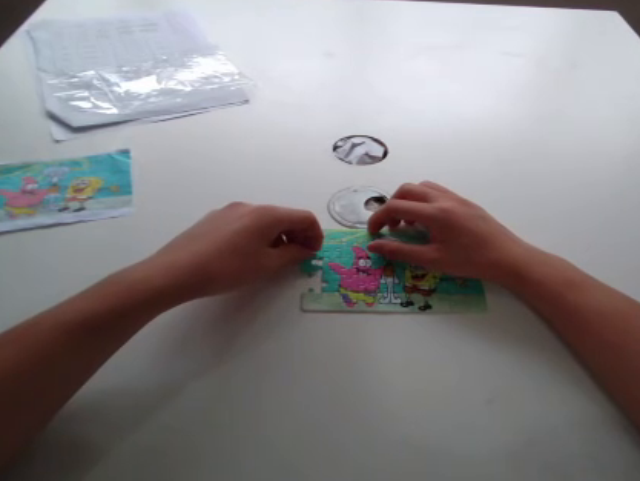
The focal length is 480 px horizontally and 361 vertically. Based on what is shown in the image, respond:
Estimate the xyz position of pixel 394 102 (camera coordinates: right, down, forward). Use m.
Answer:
(0.094, -0.229, 0.570)

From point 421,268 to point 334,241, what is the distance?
0.083 meters

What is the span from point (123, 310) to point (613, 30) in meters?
0.861

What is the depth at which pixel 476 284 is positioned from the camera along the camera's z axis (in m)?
0.407

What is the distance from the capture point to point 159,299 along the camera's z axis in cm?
32.6

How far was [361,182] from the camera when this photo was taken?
0.480m

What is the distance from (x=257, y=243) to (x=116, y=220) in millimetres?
183

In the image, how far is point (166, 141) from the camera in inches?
20.52

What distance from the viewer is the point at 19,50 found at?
62.7cm

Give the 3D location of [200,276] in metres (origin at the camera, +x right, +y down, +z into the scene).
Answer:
(-0.078, 0.031, 0.334)

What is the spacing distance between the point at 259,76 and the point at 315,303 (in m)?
0.396

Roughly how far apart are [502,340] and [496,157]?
26.6cm

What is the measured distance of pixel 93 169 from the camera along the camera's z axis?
0.499 metres

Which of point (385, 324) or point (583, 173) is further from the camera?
point (583, 173)

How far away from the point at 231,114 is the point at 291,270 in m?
0.276

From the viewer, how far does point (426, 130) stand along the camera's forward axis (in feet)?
1.764

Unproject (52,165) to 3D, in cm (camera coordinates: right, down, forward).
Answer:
(-26.8, -10.3, 50.4)

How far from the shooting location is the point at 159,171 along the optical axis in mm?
495

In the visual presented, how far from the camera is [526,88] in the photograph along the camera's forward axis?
0.593m
